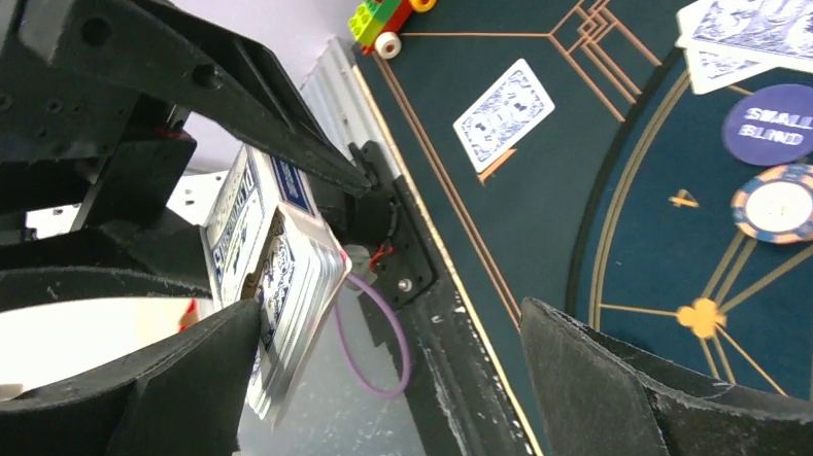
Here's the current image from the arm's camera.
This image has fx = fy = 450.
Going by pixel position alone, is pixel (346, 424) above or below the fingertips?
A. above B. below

B

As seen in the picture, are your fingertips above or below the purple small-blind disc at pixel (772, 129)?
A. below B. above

A

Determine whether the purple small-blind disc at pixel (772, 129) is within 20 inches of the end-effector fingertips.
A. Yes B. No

A

